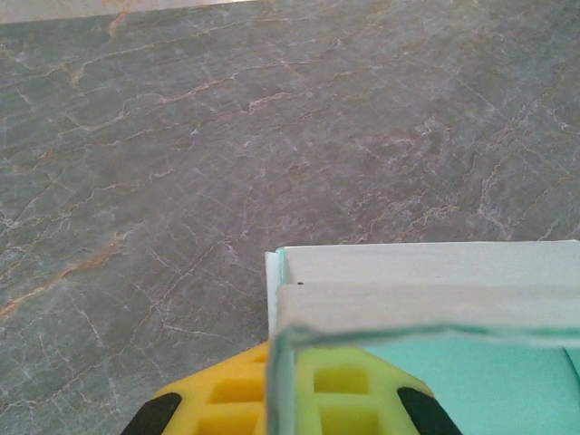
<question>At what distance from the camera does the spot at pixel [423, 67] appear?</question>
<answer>It's roughly 33 centimetres from the lens.</answer>
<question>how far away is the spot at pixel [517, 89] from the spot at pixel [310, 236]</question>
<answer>About 26 centimetres, straight-line.</answer>
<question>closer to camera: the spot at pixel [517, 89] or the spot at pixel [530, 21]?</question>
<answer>Pretty sure it's the spot at pixel [517, 89].</answer>
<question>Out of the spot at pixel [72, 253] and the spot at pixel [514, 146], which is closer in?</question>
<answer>The nearer one is the spot at pixel [72, 253].</answer>
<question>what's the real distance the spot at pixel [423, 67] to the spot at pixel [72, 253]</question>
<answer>Roughly 32 centimetres.</answer>
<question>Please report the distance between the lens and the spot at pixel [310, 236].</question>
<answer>I'd estimate 22 centimetres.</answer>
